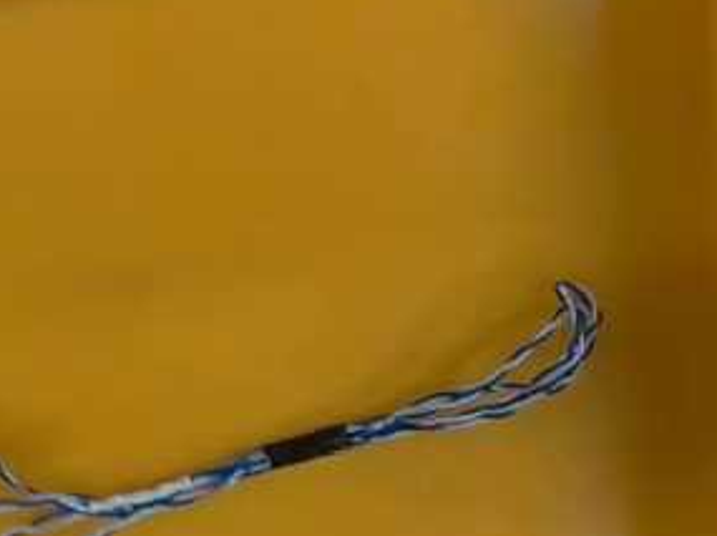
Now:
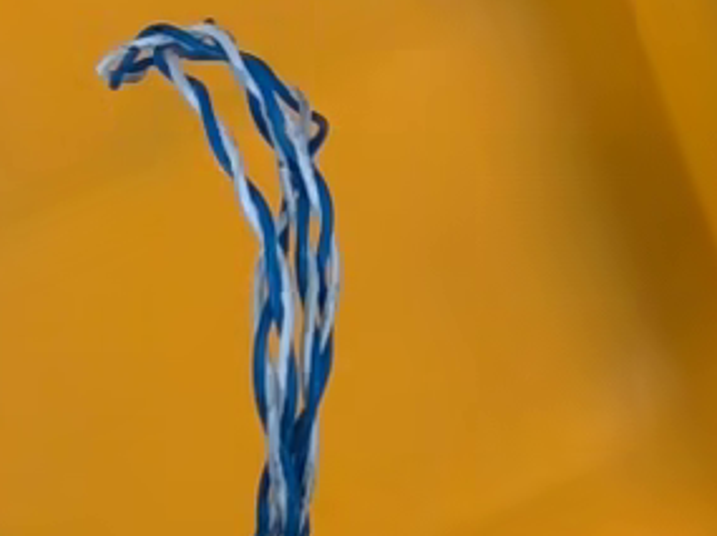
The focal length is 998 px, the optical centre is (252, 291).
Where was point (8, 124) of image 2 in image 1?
out of view
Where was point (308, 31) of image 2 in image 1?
[334, 204]
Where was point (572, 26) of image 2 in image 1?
[647, 271]
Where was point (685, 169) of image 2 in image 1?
out of view
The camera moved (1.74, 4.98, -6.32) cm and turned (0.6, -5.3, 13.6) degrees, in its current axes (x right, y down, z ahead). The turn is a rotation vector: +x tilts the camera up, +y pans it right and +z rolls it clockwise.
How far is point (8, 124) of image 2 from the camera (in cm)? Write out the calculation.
Match in image 1: out of view, so can't triangulate
Depth ≈ 27.5 cm
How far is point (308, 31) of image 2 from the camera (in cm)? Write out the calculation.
Match in image 1: (334, 204)
Lens distortion: small
With the camera's turn undone = (334, 204) rotated by (-0.6, 5.3, -13.6) degrees = (405, 186)
Parallax in y = 186 - 31 = 155 px
Pixels from centre = 186 - 291 = -105 px
Depth = (focal length × move down - pixels from centre × move ahead) / parallax = (998 × 4.98 - (-105) × (-6.32)) / 155 = (4970.04 - 663.6) / 155 = 4306.44 / 155 = 27.8 cm
